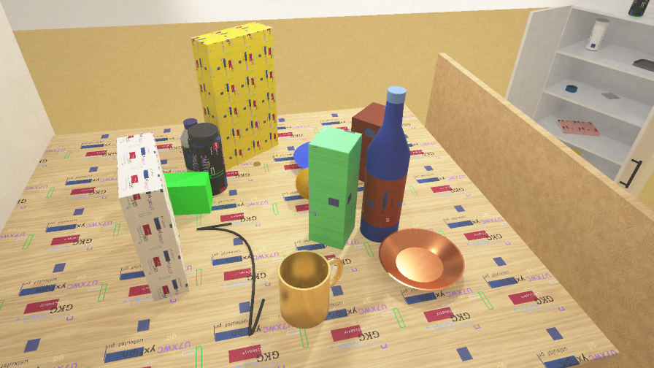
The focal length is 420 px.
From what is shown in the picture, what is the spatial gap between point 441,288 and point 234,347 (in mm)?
345

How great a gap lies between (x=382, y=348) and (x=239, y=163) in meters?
0.57

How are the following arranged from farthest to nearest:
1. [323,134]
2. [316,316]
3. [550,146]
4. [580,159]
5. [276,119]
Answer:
[276,119], [550,146], [580,159], [323,134], [316,316]

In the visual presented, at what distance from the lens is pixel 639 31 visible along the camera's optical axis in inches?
76.74

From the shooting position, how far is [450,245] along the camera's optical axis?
0.79 metres

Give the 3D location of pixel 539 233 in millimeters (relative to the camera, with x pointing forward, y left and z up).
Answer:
(922, -462, -107)

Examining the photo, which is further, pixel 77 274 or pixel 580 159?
pixel 580 159

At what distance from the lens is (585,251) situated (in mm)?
803

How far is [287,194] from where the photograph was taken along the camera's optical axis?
93.8cm

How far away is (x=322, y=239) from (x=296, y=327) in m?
0.19

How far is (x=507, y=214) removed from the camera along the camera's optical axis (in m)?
1.02

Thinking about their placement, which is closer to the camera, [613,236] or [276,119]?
[613,236]

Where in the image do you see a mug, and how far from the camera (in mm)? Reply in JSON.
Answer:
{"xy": [306, 275], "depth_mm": 705}

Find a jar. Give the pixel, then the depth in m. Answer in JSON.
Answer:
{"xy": [208, 154], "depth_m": 0.860}

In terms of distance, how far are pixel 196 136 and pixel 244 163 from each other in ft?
0.69

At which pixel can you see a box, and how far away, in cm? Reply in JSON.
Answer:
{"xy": [333, 185], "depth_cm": 72.4}

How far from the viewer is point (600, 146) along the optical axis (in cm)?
203.0

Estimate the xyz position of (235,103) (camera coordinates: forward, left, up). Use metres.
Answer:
(0.941, 0.204, 0.179)

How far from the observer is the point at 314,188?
74.4 centimetres

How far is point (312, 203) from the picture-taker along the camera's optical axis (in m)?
0.77
